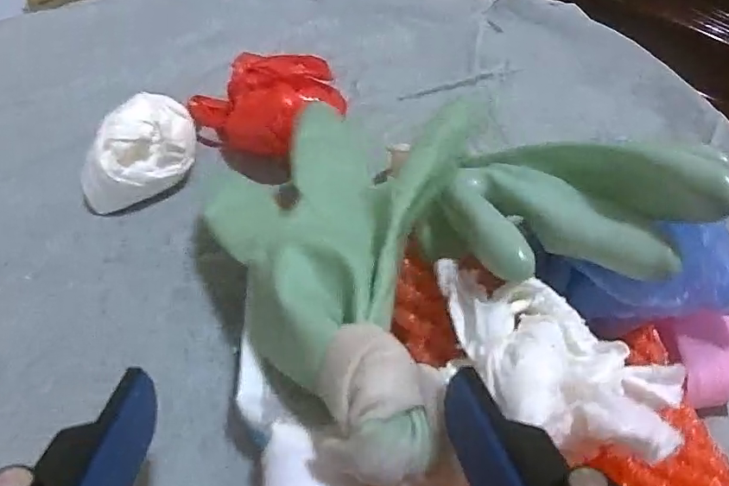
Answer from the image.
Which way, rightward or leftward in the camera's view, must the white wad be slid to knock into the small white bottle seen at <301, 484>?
Rightward
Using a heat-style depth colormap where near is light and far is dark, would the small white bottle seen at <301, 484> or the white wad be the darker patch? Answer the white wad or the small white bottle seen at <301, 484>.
The white wad
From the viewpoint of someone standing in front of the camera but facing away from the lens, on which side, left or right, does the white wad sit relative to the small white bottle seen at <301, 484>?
Left
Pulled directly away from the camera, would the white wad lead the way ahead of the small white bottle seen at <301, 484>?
Yes
